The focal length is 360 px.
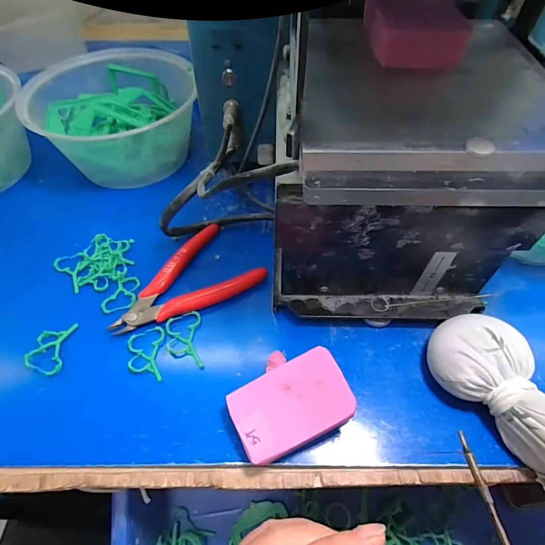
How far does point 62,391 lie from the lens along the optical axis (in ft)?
0.82

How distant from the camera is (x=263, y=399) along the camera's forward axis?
0.726ft

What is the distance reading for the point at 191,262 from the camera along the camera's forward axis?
31.4 centimetres

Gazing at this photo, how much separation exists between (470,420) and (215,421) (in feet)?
0.54

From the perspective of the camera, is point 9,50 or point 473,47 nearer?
point 473,47

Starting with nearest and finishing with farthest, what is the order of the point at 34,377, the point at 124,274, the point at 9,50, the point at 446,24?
1. the point at 446,24
2. the point at 34,377
3. the point at 124,274
4. the point at 9,50

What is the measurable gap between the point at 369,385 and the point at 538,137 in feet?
0.56

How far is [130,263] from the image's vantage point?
312 mm

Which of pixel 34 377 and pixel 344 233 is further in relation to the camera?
pixel 34 377

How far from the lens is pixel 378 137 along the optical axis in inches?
6.37

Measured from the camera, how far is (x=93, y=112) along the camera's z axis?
334 mm

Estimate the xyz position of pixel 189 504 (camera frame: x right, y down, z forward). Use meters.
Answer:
(-0.075, 0.211, 0.328)

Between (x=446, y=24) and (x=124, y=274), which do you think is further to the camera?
(x=124, y=274)

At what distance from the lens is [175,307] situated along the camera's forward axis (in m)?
0.28

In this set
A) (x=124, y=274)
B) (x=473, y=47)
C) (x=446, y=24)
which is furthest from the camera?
(x=124, y=274)

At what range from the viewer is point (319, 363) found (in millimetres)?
222

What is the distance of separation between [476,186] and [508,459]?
0.18 meters

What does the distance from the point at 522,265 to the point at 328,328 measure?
178mm

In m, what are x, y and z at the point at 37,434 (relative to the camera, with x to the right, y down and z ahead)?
(-0.150, 0.104, 0.231)

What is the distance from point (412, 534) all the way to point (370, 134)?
0.33m

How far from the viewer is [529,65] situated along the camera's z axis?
0.658ft

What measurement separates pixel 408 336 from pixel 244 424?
0.14 m

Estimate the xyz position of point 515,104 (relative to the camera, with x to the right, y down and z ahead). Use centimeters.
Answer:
(12.0, -8.3, 17.9)
